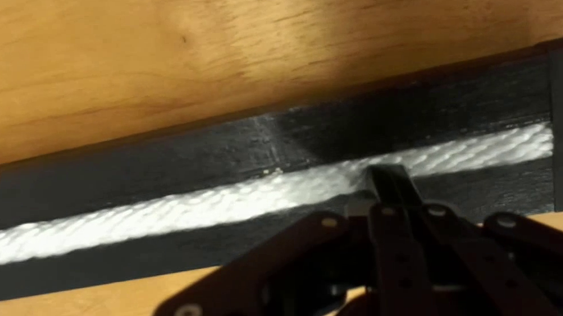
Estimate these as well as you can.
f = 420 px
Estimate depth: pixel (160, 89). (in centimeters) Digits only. 22.4
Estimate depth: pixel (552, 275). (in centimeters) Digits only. 10.4
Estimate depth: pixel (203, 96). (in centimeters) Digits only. 22.1
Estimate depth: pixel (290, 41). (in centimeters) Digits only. 20.1
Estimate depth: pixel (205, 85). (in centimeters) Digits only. 21.8
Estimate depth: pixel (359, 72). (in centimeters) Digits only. 20.2
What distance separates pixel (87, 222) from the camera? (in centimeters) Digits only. 19.3
